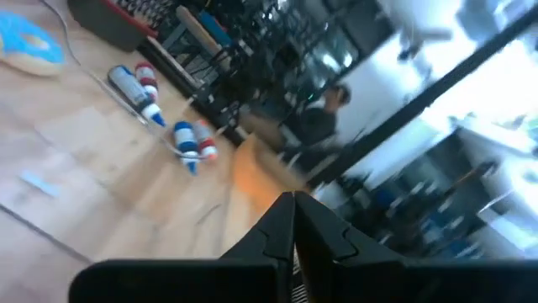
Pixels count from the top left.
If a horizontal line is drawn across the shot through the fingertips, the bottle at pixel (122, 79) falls above it.
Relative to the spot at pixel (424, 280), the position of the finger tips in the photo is higher.
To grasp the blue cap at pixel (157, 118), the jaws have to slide left.
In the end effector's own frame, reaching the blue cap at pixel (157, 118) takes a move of 8 inches to the left, 2 inches down and 15 inches forward.
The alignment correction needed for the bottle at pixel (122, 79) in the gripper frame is 10 inches to the left and 1 inch up.
